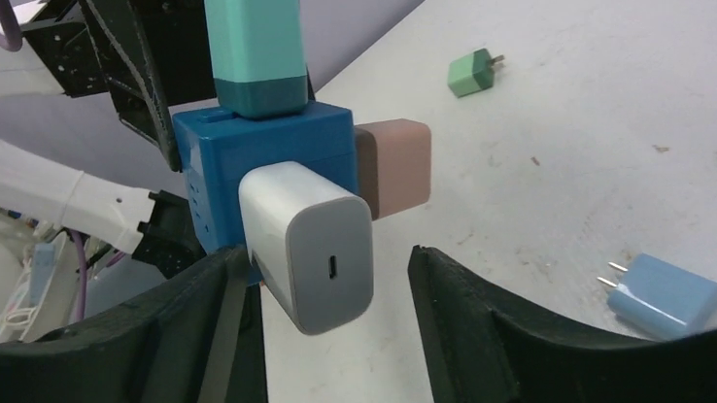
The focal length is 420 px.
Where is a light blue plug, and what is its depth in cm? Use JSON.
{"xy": [664, 298], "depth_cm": 24.7}
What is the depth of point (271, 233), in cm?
11.8
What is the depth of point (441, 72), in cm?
53.9
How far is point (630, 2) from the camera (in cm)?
40.9
